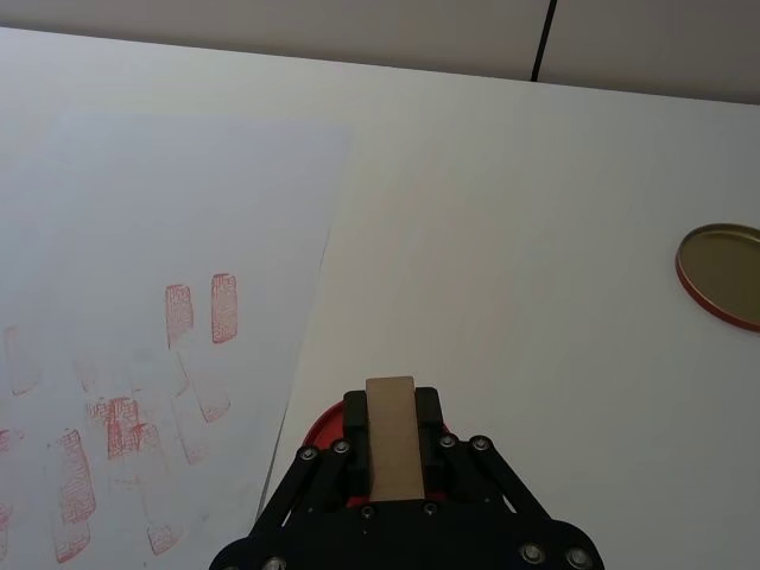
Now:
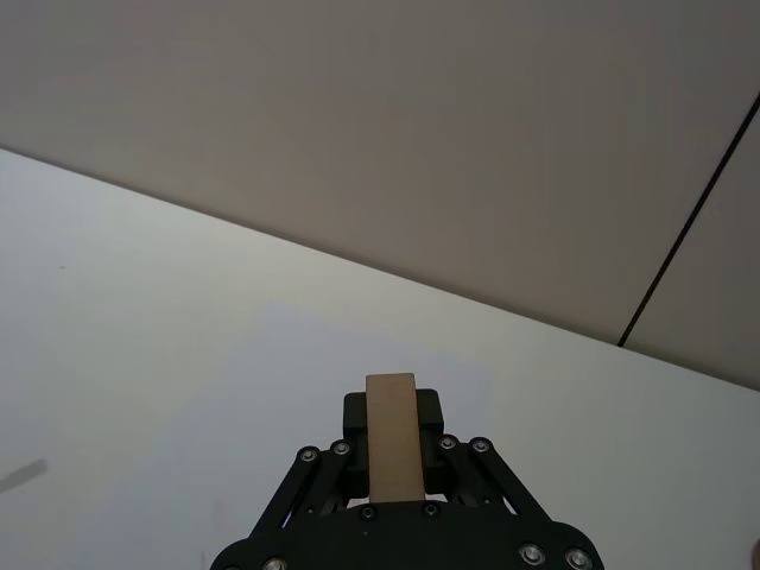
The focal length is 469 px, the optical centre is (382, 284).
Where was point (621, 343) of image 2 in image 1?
[534, 78]
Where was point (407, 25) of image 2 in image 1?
out of view
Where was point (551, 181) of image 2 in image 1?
out of view
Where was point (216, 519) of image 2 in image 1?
[60, 349]
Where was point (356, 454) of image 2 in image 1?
on the gripper
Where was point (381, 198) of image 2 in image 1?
out of view
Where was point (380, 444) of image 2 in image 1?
moved
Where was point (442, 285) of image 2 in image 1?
[317, 57]
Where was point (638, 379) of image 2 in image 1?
[555, 110]
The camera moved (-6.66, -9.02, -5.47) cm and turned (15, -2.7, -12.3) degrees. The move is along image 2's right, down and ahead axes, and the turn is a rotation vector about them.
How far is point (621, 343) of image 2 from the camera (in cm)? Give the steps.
Match in image 1: (534, 78)
Lens distortion: small
Without the rotation = (534, 78) rotated by (-15, 2.7, 12.3) degrees = (574, 246)
Disparity in y = 246 - 343 = -97 px
Pixels from centre = 246 - 284 = -38 px
Depth = (focal length * move down - pixels from centre * move ahead) / disparity = (469 * (-9.02) - (-38) * (-5.47)) / (-97) = (-4230.38 - 207.86) / (-97) = -4438.24 / (-97) = 45.8 cm
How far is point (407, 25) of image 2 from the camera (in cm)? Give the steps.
Match in image 1: out of view, so can't triangulate
Estimated depth ~ 37.0 cm
